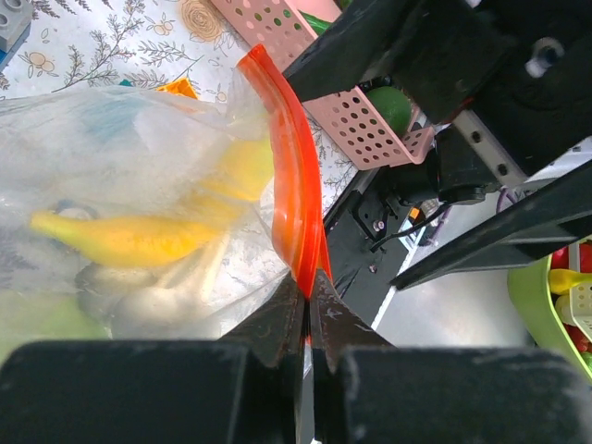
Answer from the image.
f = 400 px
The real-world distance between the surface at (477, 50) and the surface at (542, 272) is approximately fifty-eight centimetres.
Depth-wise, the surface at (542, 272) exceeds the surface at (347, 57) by forty-five centimetres.
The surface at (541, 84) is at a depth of fifteen centimetres.
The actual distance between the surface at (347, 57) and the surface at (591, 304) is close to sixty-five centimetres.
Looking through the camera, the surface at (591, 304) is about sixty centimetres away.
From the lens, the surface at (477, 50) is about sixteen centimetres away.
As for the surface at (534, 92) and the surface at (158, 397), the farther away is the surface at (534, 92).
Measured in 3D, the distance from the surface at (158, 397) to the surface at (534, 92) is seventeen centimetres.
